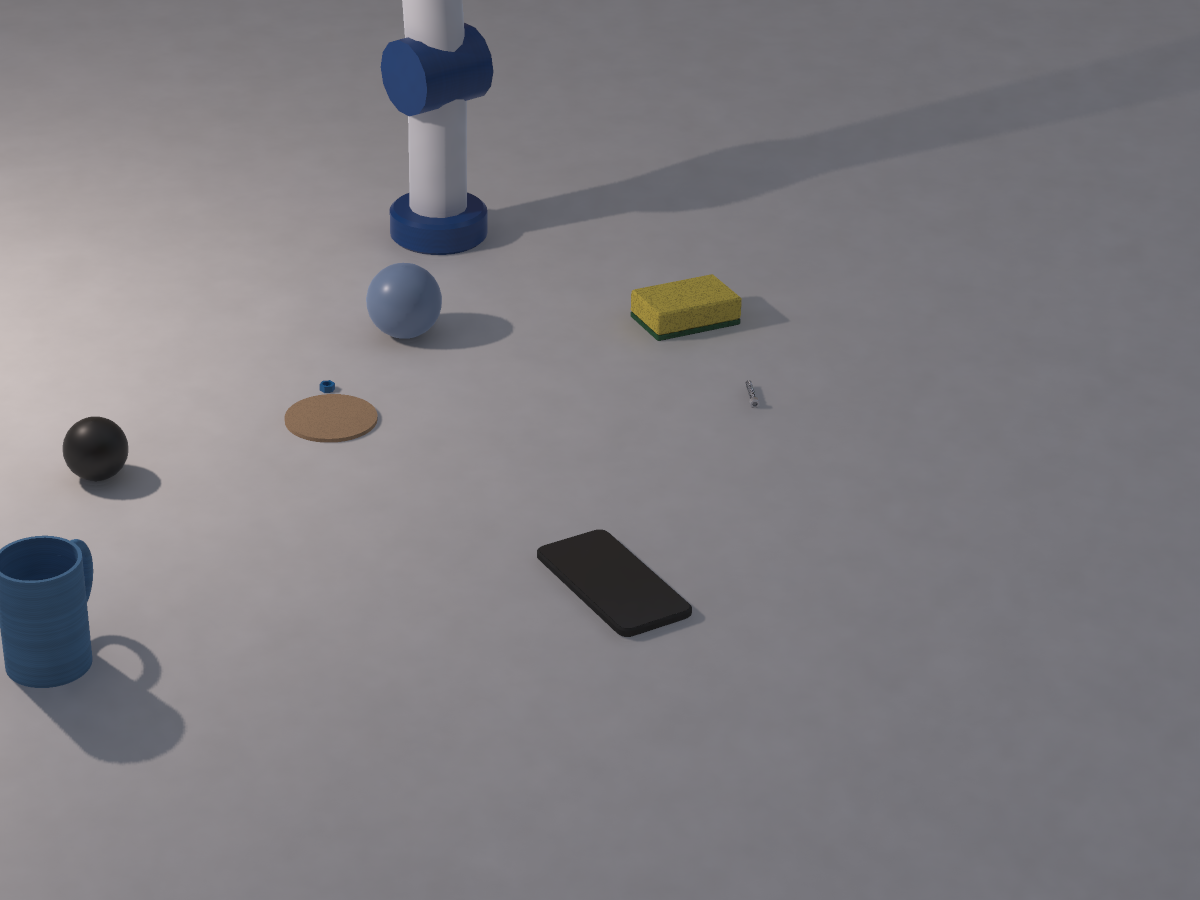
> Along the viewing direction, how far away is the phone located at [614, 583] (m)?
1.92 meters.
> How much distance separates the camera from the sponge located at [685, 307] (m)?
2.31 meters.
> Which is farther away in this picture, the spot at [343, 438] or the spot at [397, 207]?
The spot at [397, 207].
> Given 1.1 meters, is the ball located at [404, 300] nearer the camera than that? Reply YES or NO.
NO.
